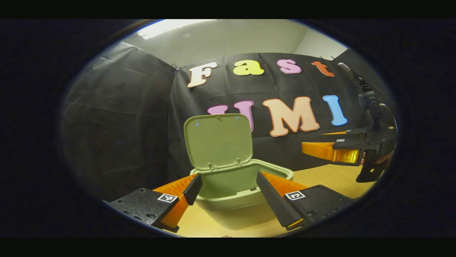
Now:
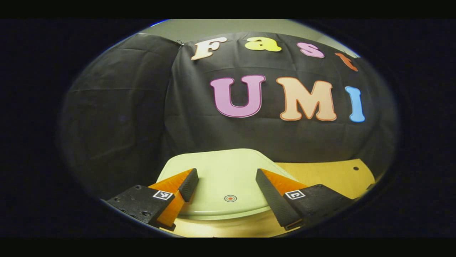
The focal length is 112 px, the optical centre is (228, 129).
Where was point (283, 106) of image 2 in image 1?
[271, 125]
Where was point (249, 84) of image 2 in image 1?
[240, 110]
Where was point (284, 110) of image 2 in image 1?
[272, 129]
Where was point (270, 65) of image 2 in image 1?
[256, 89]
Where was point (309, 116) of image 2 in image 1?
[295, 130]
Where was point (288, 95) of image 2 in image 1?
[273, 115]
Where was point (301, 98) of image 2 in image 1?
[285, 116]
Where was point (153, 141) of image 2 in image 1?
[158, 164]
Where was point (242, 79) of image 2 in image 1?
[234, 105]
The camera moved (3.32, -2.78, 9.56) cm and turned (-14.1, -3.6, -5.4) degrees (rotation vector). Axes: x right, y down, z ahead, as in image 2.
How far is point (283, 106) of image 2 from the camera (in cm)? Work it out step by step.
Same point in image 1: (271, 125)
Lens distortion: too large to triangulate
Depth by eye ≈ 53.9 cm
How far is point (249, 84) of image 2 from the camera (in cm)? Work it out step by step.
Same point in image 1: (240, 110)
Lens distortion: too large to triangulate
Depth by eye ≈ 55.5 cm
